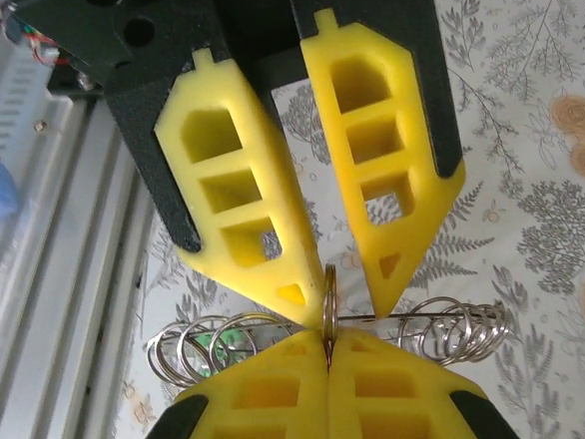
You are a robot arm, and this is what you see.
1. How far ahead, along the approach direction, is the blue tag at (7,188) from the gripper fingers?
18.1 centimeters
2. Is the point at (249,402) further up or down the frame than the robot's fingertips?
down
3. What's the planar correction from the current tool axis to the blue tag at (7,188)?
22.1 centimeters left, 3.5 centimeters down
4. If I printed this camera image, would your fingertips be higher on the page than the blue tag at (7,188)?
no
